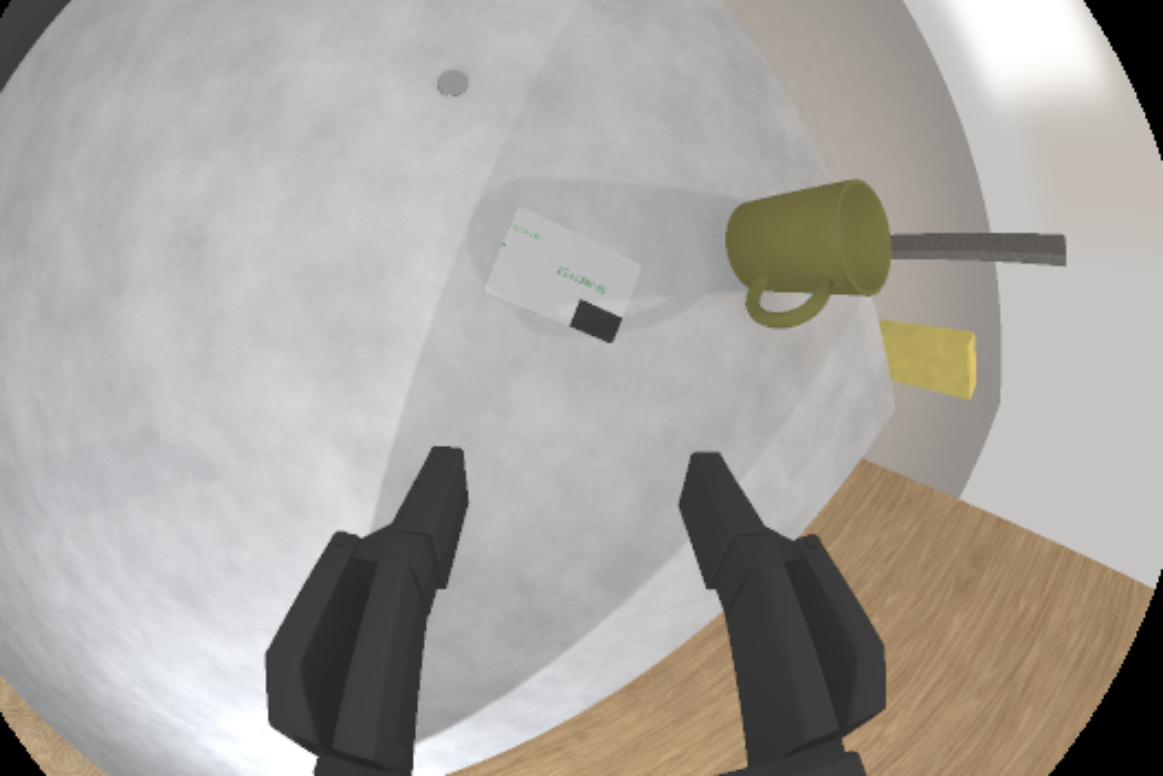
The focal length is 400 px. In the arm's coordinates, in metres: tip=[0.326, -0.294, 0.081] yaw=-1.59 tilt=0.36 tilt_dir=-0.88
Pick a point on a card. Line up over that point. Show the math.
Card: pixel (563, 275)
Going straight down, the gripper lands at: (515, 399)
Error right in the picture: about 0.028 m
Error up in the picture: about 0.074 m
Picture right, in the arm's axes = (cos(yaw), sin(yaw)) = (cos(-1.59), sin(-1.59)) = (-0.019, -1.000)
Picture up, in the arm's axes = (-sin(yaw), cos(yaw)) = (1.000, -0.019)
Move = error right * picture right + error up * picture up = 0.028 * (-0.019, -1.000) + 0.074 * (1.000, -0.019) = (0.073, -0.029) m
Goal = tip + move = (0.326, -0.294) + (0.073, -0.029) = (0.399, -0.323) m
Length of the move = sqrt(0.073^2 + (-0.029)^2) = 0.079 m
Already lined up (within 0.02 m)? 0.079 >= 0.02, so no
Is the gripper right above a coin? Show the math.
Coin: pixel (451, 82)
Going straight down, the gripper lands at: (515, 399)
Error right in the picture: about -0.046 m
Error up in the picture: about 0.192 m
Picture right, in the arm's axes = (cos(yaw), sin(yaw)) = (cos(-1.59), sin(-1.59)) = (-0.019, -1.000)
Picture up, in the arm's axes = (-sin(yaw), cos(yaw)) = (1.000, -0.019)
Move = error right * picture right + error up * picture up = -0.046 * (-0.019, -1.000) + 0.192 * (1.000, -0.019) = (0.193, 0.042) m
Goal = tip + move = (0.326, -0.294) + (0.193, 0.042) = (0.519, -0.252) m
Length of the move = sqrt(0.193^2 + 0.042^2) = 0.198 m
Lined up (within 0.02 m)? 0.198 >= 0.02, so no
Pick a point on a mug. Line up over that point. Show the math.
Mug: pixel (810, 247)
Going straight down, the gripper lands at: (515, 399)
Error right in the picture: about 0.150 m
Error up in the picture: about 0.099 m
Picture right, in the arm's axes = (cos(yaw), sin(yaw)) = (cos(-1.59), sin(-1.59)) = (-0.019, -1.000)
Picture up, in the arm's axes = (-sin(yaw), cos(yaw)) = (1.000, -0.019)
Move = error right * picture right + error up * picture up = 0.150 * (-0.019, -1.000) + 0.099 * (1.000, -0.019) = (0.096, -0.152) m
Goal = tip + move = (0.326, -0.294) + (0.096, -0.152) = (0.422, -0.446) m
Length of the move = sqrt(0.096^2 + (-0.152)^2) = 0.180 m
Already lined up (within 0.02 m)? 0.180 >= 0.02, so no
